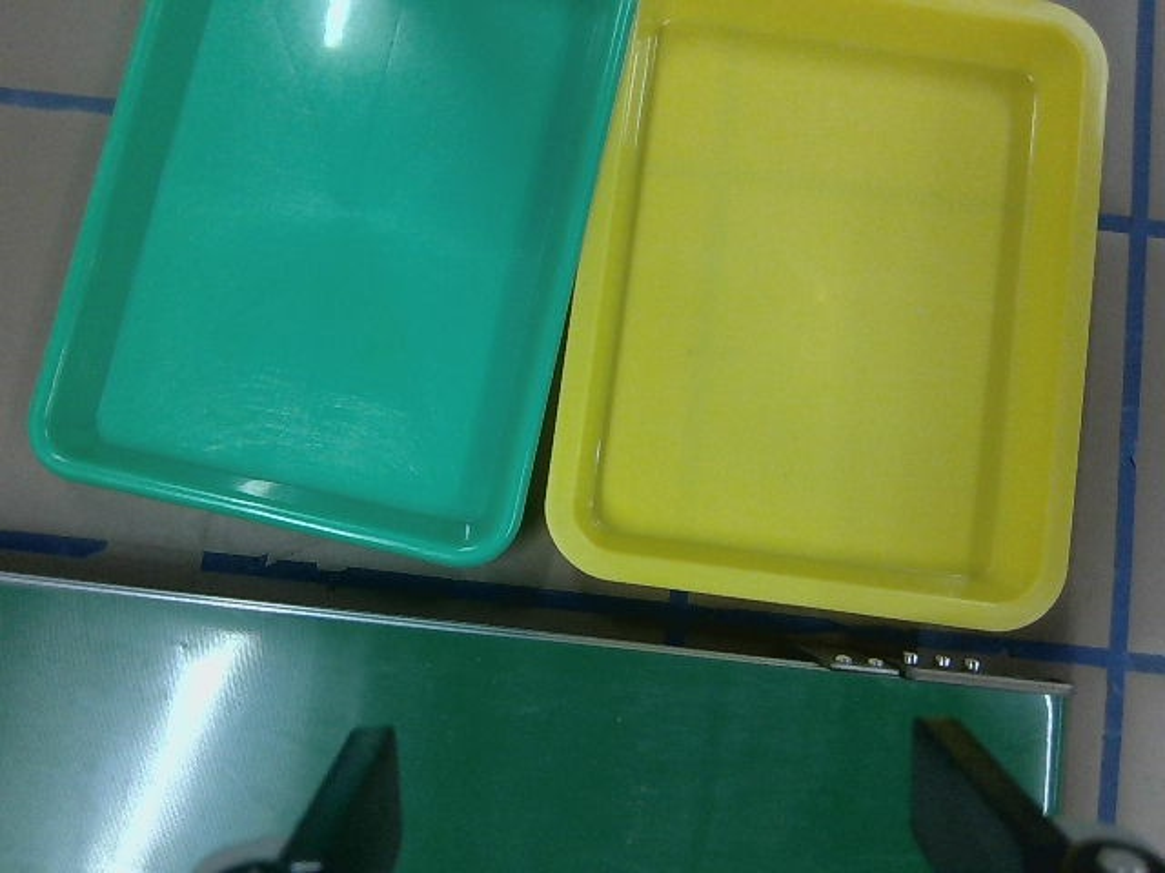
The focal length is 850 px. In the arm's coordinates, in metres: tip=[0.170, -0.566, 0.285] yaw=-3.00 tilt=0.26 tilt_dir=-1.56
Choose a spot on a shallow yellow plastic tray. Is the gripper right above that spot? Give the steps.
Shallow yellow plastic tray: at (823, 381)
Spot straight below the gripper: (600, 638)
Offset right in the picture ≈ 0.124 m
Offset up in the picture ≈ 0.126 m
Picture right, in the arm's axes = (cos(yaw), sin(yaw)) = (cos(-3.00), sin(-3.00)) = (-0.990, -0.141)
Picture up, in the arm's axes = (-sin(yaw), cos(yaw)) = (0.141, -0.990)
Move = offset right * picture right + offset up * picture up = 0.124 * (-0.990, -0.141) + 0.126 * (0.141, -0.990) = (-0.105, -0.142) m
Target = tip + move = (0.170, -0.566) + (-0.105, -0.142) = (0.065, -0.708) m
Length of the move = sqrt((-0.105)^2 + (-0.142)^2) = 0.177 m
Lined up (within 0.02 m)? 0.177 >= 0.02, so no
